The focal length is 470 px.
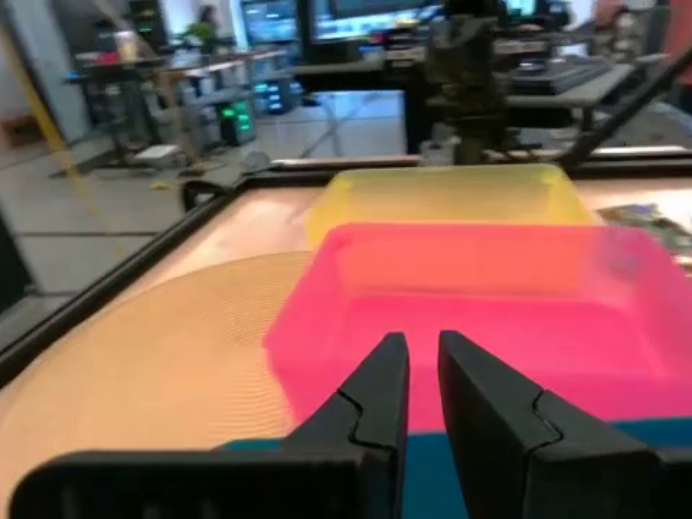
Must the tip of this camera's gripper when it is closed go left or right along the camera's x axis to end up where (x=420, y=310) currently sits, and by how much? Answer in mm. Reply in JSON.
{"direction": "right", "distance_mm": 46}

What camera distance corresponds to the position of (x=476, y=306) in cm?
39.1

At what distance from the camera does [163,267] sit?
0.53 meters

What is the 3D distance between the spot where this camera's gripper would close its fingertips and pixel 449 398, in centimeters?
1.8

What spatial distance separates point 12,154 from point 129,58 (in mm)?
1674

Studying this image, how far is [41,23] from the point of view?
4005mm

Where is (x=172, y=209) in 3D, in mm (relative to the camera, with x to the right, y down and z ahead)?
(-1144, -328, 3162)

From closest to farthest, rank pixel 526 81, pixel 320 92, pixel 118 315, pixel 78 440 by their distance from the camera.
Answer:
1. pixel 78 440
2. pixel 118 315
3. pixel 526 81
4. pixel 320 92

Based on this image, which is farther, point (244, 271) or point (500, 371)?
point (244, 271)

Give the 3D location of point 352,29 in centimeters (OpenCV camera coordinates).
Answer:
(1.7, -54.9, 111.7)

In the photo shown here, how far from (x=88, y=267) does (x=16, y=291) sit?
35.8cm

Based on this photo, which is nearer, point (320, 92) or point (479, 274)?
point (479, 274)

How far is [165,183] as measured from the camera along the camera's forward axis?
374.4 cm

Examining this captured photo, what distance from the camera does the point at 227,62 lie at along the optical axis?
4.17 m

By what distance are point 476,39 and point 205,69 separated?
3978mm

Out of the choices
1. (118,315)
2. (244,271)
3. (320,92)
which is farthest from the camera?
(320,92)

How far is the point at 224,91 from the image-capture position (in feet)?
13.93

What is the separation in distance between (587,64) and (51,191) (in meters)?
4.00

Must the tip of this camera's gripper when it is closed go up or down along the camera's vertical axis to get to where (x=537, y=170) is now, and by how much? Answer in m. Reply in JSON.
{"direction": "up", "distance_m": 0.122}

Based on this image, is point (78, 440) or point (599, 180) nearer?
point (78, 440)

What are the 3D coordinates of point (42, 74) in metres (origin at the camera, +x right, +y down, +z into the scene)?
(-2.597, -1.589, 4.151)

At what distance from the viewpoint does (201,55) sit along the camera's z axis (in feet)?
13.13

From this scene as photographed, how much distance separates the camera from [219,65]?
4.09 m

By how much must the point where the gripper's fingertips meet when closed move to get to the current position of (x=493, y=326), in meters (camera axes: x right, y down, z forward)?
(0.101, 0.033, 0.256)

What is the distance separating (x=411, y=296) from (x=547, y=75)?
80.8 centimetres

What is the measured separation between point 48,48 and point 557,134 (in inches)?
180.96

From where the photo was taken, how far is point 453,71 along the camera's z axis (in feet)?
1.58
